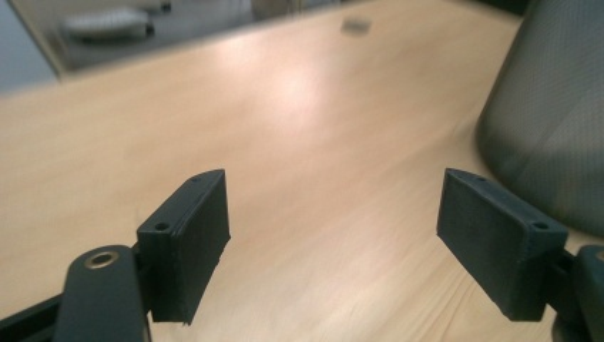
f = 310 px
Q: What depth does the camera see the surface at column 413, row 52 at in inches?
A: The surface at column 413, row 52 sits about 18.4 inches away.
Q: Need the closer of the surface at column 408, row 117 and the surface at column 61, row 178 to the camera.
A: The surface at column 61, row 178 is nearer.
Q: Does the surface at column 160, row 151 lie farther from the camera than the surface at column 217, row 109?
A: No
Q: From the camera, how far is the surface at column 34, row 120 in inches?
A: Roughly 13.5 inches from the viewpoint.
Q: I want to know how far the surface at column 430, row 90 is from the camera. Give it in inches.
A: About 15.6 inches.
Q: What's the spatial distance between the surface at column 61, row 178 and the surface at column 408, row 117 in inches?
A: Roughly 14.2 inches.
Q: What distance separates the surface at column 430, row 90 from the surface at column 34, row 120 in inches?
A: Just about 18.5 inches.
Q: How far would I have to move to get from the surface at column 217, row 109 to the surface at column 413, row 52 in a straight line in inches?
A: approx 12.1 inches
